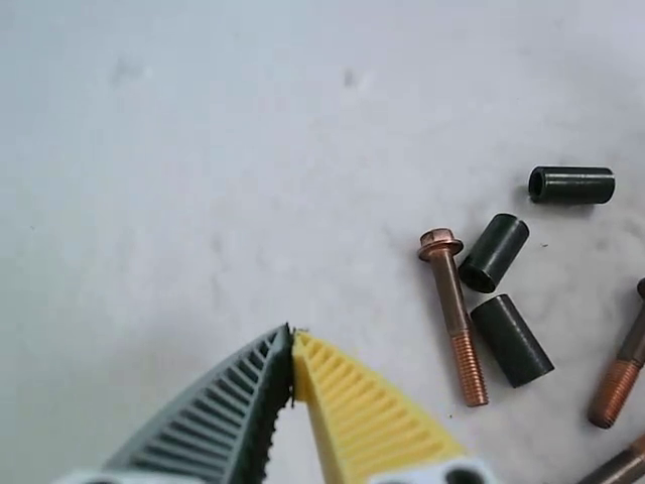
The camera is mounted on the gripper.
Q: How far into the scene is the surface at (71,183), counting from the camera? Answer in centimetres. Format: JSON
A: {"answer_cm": 23.6}
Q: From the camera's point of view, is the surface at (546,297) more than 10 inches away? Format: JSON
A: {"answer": false}
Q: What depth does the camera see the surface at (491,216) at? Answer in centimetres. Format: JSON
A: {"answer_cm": 22.0}
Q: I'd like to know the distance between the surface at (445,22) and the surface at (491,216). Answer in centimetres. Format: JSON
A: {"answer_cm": 13.7}
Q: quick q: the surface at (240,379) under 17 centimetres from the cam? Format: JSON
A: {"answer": true}
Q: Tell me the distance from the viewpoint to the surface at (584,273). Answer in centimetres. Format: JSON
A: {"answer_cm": 20.7}
